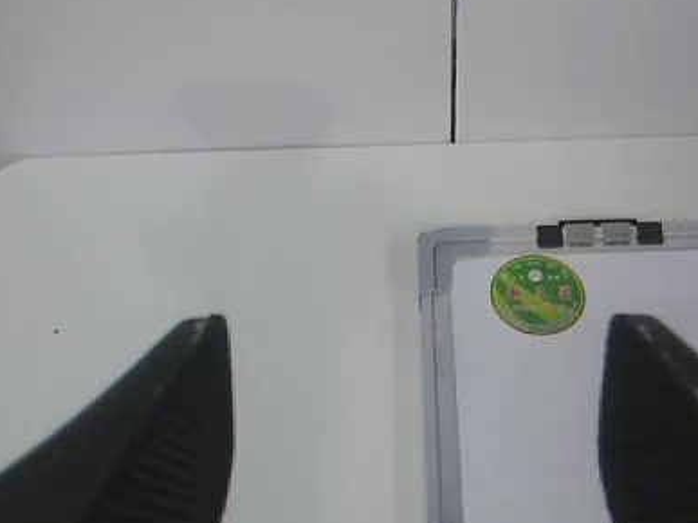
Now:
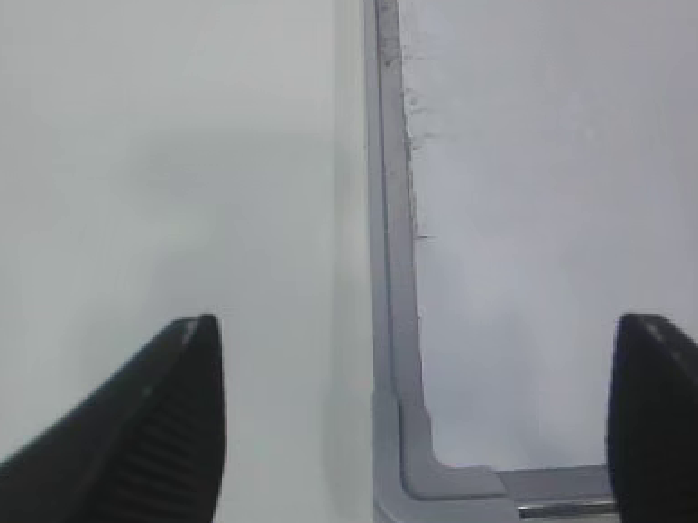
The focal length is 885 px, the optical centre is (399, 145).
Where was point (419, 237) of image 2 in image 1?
out of view
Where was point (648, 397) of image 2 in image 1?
on the gripper
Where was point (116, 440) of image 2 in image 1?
on the gripper
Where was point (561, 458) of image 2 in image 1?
out of view
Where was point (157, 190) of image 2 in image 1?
out of view
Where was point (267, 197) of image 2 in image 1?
out of view
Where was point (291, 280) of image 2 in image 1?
out of view
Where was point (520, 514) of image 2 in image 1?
out of view
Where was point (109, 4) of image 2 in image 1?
out of view
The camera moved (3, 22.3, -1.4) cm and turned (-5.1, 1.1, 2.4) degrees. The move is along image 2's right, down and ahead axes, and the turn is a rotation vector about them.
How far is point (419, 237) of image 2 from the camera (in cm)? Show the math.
Same point in image 1: out of view, so can't triangulate
Estimated depth ≈ 36.1 cm
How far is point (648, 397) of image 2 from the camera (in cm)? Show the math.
Same point in image 1: it moves with the camera, so can't triangulate
Estimated depth ≈ 10.2 cm
